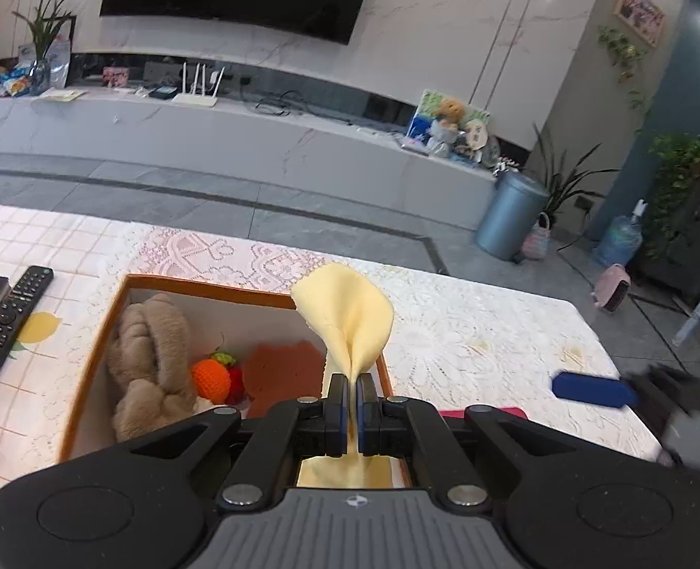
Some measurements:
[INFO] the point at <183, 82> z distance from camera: 1.46 metres.
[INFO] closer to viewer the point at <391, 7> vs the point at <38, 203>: The point at <38, 203>.
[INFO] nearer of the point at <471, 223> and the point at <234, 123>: The point at <234, 123>.
